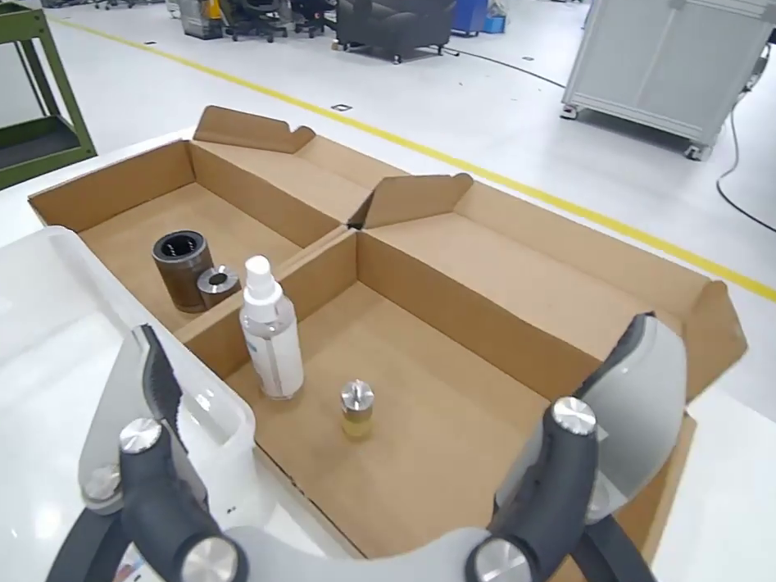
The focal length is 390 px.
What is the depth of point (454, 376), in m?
0.36
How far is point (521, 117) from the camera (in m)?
2.56
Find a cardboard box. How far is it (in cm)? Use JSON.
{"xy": [469, 302], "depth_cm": 35.7}
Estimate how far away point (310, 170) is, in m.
0.62
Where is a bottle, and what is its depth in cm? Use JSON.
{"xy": [269, 316], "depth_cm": 27.3}
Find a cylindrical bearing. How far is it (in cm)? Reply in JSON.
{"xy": [181, 253], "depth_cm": 39.9}
